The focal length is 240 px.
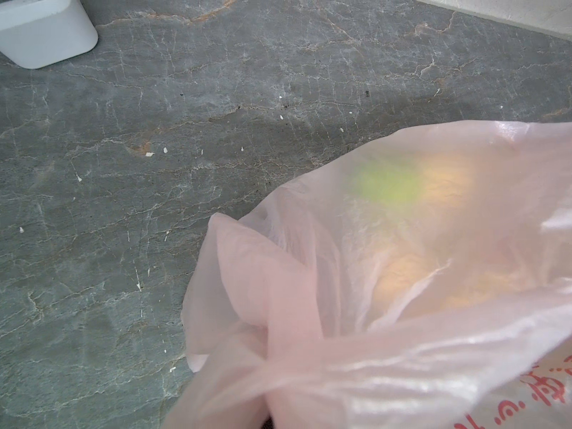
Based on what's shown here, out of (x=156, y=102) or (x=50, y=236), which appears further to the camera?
(x=156, y=102)

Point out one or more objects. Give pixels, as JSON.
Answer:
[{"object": "fake fruits", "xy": [384, 181]}]

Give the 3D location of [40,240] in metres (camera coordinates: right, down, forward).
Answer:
(-0.199, 0.019, 0.206)

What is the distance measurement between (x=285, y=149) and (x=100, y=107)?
0.596 ft

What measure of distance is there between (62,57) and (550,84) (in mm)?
674

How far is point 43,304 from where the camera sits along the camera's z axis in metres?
0.198

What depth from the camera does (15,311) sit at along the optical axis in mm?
194

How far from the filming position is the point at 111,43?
248mm

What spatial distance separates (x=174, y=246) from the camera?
0.222 metres

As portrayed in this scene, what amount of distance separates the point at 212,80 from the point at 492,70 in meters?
0.422

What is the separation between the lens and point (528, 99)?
0.355m

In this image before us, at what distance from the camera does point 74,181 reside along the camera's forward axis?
0.716 ft

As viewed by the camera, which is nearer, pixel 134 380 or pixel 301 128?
pixel 134 380

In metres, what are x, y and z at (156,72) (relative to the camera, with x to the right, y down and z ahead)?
(-0.134, -0.138, 0.251)

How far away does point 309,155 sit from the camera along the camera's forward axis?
0.867 ft

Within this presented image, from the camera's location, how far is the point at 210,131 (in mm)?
249

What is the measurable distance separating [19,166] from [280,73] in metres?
0.258
